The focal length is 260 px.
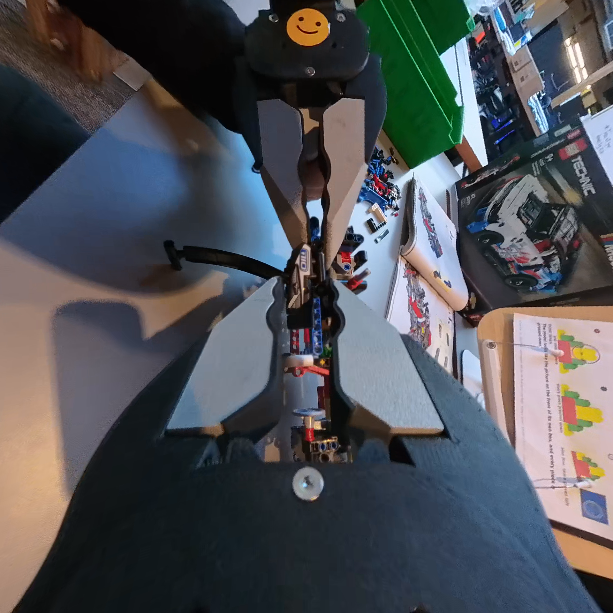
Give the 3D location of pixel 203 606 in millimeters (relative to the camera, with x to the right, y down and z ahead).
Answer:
(-15, 43, 37)

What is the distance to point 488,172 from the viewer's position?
0.697 metres

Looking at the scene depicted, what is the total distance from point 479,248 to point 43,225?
741 mm

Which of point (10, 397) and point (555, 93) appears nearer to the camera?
point (10, 397)

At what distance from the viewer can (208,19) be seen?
21.1cm

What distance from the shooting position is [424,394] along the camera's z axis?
0.237 ft

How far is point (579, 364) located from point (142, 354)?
0.563 metres

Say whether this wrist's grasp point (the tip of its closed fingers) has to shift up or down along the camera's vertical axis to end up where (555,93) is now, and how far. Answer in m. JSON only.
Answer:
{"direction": "up", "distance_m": 3.786}

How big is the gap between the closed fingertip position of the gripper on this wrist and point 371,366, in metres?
0.082

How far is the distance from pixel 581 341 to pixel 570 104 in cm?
705.2

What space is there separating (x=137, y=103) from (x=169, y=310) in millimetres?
191

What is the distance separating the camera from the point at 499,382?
0.400 metres

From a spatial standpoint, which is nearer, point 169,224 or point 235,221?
point 169,224

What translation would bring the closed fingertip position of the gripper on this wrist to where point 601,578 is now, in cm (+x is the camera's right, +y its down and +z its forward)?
(99.6, 93.3, 71.7)

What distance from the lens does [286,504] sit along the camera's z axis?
4.7 cm

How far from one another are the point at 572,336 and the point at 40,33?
151.6 cm

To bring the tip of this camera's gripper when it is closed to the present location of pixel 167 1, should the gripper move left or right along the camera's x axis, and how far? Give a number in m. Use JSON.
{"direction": "left", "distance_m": 0.109}

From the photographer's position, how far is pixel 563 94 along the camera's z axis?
14.922ft

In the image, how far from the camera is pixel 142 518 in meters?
0.045

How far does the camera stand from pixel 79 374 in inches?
6.47

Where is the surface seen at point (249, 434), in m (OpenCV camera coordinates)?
(-0.015, 0.034, 0.068)

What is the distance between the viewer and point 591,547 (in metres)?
0.308

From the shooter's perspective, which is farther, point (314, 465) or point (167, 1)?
point (167, 1)

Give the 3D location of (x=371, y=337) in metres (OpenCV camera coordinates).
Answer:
(0.023, 0.011, 0.093)

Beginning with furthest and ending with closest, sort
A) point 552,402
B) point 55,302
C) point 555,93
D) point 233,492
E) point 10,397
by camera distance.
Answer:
point 555,93 > point 552,402 > point 55,302 > point 10,397 > point 233,492

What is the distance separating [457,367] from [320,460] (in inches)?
17.00

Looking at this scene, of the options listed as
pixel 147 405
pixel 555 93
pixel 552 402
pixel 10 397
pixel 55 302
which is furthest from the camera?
pixel 555 93
